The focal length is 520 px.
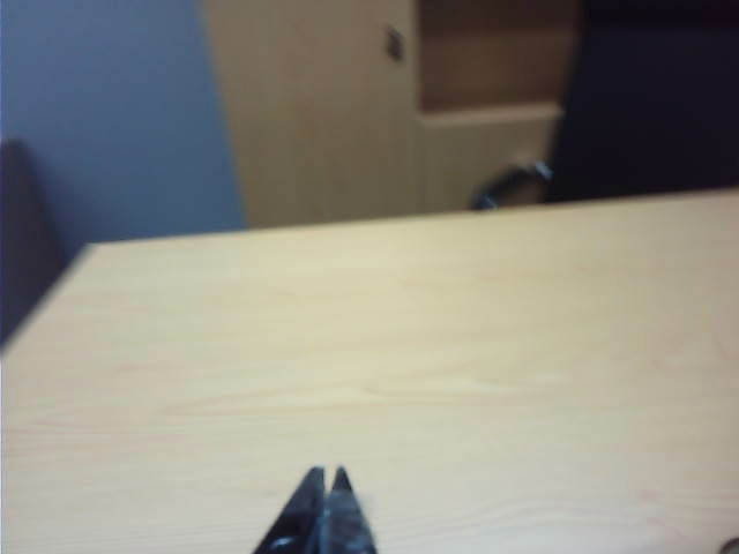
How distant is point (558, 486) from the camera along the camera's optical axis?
1.340ft

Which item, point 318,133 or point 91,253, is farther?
point 318,133

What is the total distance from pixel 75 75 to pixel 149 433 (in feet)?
5.859

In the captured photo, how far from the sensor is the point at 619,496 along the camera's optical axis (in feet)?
1.303

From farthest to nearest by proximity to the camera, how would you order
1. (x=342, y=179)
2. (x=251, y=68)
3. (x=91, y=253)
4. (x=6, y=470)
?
(x=342, y=179) → (x=251, y=68) → (x=91, y=253) → (x=6, y=470)

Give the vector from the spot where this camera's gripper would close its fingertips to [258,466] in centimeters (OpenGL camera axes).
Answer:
(-9.2, -11.9, -34.4)

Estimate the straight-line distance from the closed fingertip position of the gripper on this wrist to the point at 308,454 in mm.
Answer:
374

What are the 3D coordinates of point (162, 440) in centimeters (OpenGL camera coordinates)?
(-19.4, -14.5, -47.1)

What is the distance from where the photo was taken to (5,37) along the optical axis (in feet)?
5.652

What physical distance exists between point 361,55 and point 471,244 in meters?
0.805

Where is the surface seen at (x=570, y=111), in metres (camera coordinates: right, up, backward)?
(0.520, 0.453, -1.428)

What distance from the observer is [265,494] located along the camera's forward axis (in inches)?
16.32

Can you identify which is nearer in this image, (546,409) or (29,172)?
(546,409)

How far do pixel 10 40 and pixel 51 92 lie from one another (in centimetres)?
19.2

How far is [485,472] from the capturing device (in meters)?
0.423

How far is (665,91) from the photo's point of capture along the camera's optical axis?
128.5 centimetres

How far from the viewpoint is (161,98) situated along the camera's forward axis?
1884mm

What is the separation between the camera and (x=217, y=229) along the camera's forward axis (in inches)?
84.75

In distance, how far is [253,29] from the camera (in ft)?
4.345

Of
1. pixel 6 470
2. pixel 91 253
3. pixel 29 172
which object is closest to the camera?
pixel 6 470

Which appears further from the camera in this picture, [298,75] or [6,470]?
[298,75]

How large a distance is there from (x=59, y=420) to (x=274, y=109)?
110.0 centimetres

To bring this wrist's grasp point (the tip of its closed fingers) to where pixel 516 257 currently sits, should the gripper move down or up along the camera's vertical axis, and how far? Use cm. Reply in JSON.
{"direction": "up", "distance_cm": 6.7}

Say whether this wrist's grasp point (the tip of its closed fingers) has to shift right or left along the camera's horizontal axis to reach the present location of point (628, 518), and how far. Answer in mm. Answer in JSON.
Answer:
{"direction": "right", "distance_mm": 190}

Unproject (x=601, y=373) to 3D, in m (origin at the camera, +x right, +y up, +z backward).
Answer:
(0.220, -0.094, -0.522)

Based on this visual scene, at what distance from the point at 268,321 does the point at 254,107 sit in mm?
956

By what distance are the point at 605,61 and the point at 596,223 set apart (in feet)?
2.406
